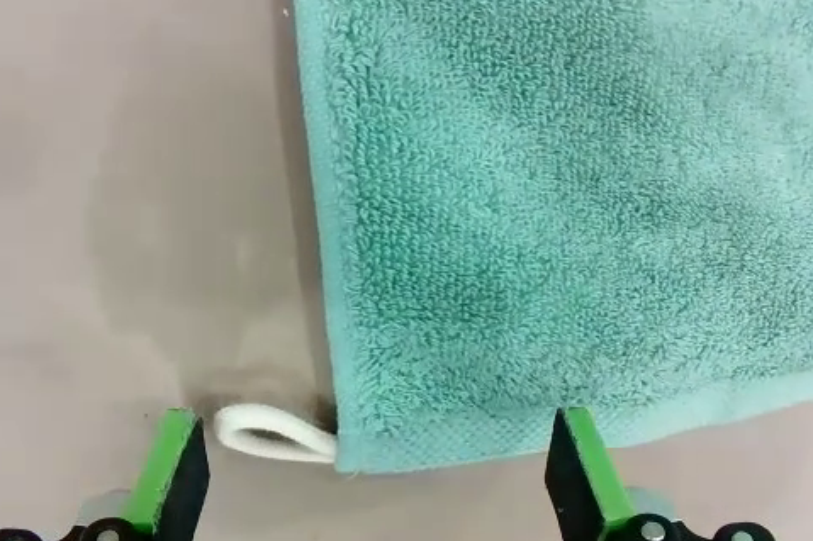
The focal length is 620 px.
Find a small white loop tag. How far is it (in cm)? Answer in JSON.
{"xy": [240, 423], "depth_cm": 14.5}
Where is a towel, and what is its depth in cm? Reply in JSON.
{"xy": [598, 75], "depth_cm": 12.0}
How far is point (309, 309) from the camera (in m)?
0.139
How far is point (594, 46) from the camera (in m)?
0.117
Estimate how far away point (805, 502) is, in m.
0.199
